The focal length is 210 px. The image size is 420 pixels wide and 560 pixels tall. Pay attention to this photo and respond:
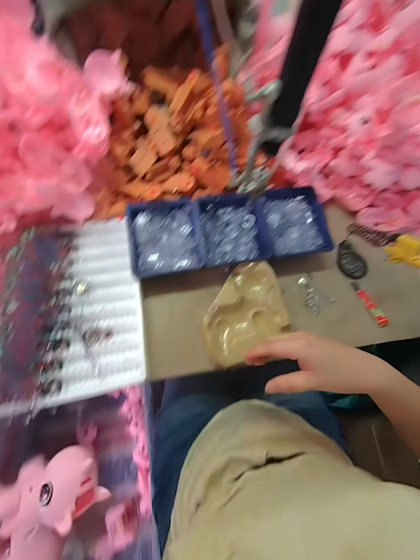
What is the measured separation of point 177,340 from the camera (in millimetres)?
431

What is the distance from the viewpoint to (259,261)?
17.78 inches

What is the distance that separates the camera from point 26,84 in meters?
0.37

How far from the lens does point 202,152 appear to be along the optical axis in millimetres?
492

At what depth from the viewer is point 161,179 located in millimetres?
498

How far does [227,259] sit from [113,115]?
38.5cm

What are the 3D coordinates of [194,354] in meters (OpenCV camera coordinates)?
(-0.031, 0.148, 0.427)

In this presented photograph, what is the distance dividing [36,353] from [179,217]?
0.36 meters

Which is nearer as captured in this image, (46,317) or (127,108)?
(46,317)

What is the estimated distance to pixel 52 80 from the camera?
389mm

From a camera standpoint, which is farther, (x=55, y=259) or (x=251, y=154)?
(x=55, y=259)

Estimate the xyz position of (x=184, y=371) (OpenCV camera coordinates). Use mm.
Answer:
(-49, 180, 419)

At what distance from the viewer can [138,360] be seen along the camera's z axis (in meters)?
0.38

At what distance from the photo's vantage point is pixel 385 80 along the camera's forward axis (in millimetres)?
454

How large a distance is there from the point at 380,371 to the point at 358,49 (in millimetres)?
653

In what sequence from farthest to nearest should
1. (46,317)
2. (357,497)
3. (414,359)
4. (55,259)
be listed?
(414,359) → (55,259) → (46,317) → (357,497)

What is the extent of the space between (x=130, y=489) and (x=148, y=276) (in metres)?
0.93

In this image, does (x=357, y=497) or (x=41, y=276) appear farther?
(x=41, y=276)

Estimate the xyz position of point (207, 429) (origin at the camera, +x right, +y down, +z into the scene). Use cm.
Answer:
(-0.4, 26.2, 37.4)

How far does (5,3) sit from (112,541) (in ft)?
4.63

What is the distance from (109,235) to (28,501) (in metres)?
0.43

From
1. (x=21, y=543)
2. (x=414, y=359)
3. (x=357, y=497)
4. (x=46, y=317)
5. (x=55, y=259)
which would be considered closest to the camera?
(x=357, y=497)

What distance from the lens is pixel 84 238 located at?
0.47 metres
